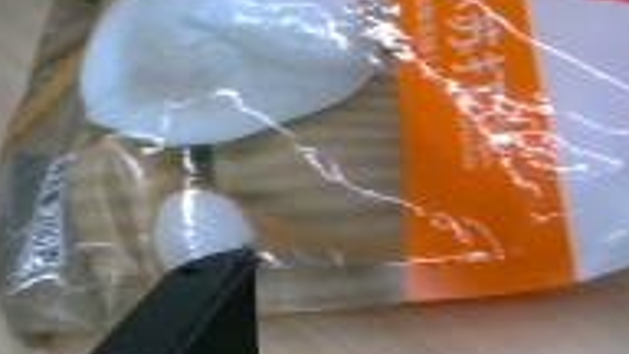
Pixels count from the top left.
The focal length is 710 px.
viewer distance to the point at (358, 188) - 6.5 inches.
the point at (381, 149) observed depth - 6.8 inches.
nearest to cam (the point at (14, 93)|the point at (499, 14)) - The point at (499, 14).
3D distance between the point at (489, 231) and the point at (499, 14) - 2.6 inches.
viewer distance to the point at (522, 96) - 6.9 inches.
